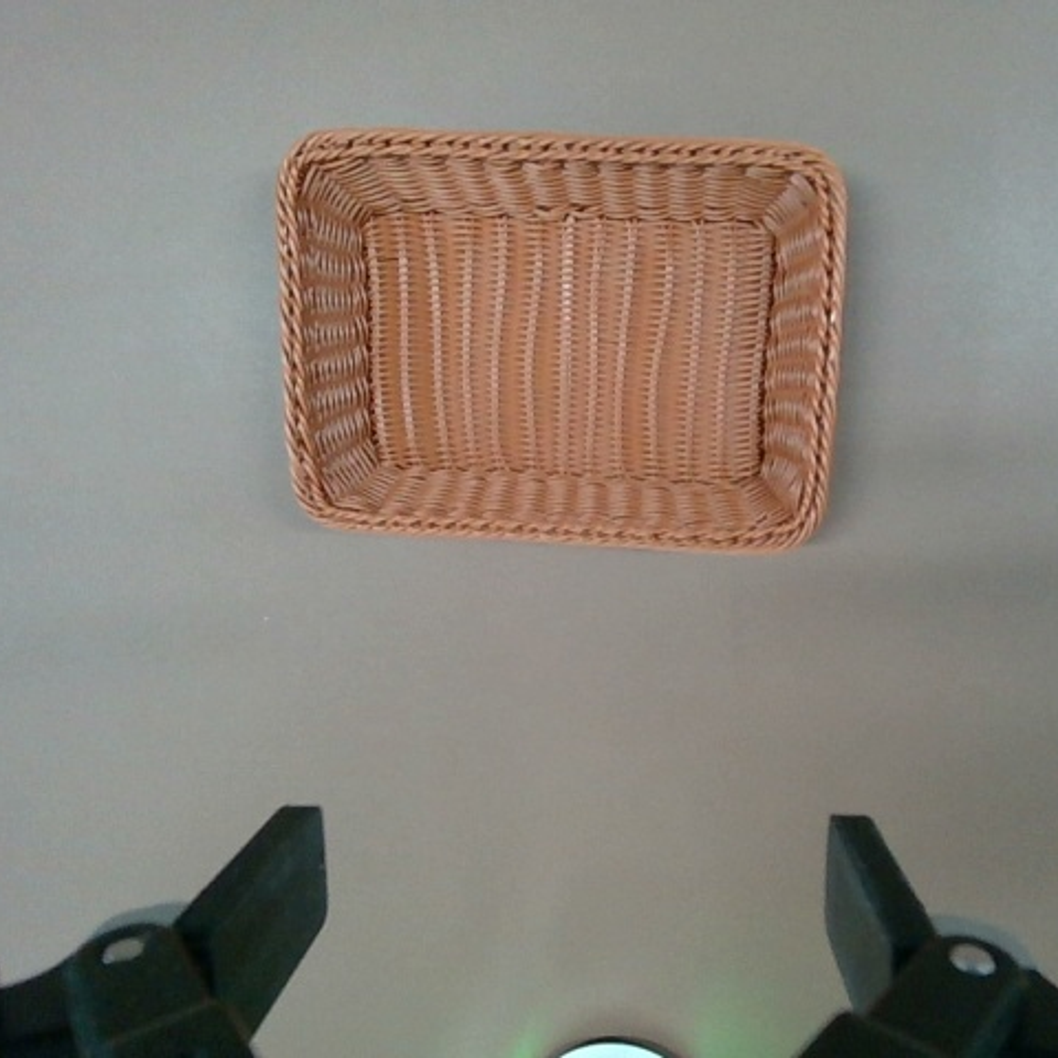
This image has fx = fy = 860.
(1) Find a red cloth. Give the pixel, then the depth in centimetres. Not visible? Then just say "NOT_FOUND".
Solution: NOT_FOUND
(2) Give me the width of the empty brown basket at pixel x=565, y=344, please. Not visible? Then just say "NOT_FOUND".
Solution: 24.3 centimeters
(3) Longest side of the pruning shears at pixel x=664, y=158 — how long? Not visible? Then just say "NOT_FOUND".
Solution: NOT_FOUND
